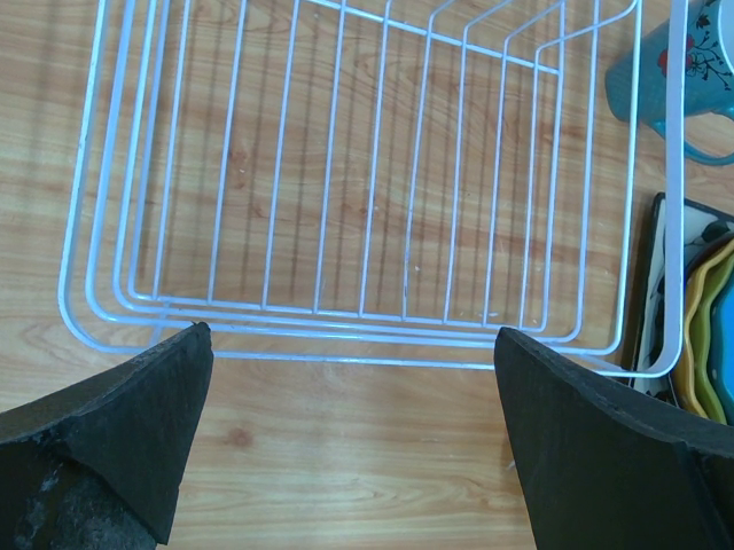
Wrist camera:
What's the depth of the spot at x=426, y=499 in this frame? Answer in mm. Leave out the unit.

344

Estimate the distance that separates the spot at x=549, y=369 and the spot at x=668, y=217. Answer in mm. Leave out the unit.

229

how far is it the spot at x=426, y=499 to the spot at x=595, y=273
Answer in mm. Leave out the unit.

223

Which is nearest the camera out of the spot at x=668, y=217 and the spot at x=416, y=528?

spot at x=668, y=217

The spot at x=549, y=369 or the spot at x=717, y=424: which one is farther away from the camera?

spot at x=549, y=369

